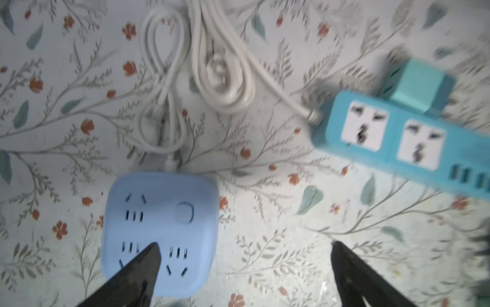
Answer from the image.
Q1. If the image were mistakenly rotated a full 360 degrees, which side of centre would the blue cube socket located at 399,141 land on, left or right?
A1. right

Q2. When the teal plug located at 417,86 is dragged toward the photo's centre, which side of it leads, right or left?
A2. left

Q3. If you convert top-origin pixel y to y-up coordinates using y' = height - y, which has the smaller y', the blue cube socket located at 399,141 or the teal plug located at 417,86?
A3. the blue cube socket

Q4. A curtain is raised over the photo from its bottom edge. Which of the teal plug located at 417,86 or the blue cube socket located at 399,141 gets covered first?
A4. the blue cube socket

Q5. To keep a napkin apart from the teal plug located at 417,86, which side of the photo, left or right, should it be placed on?
A5. left

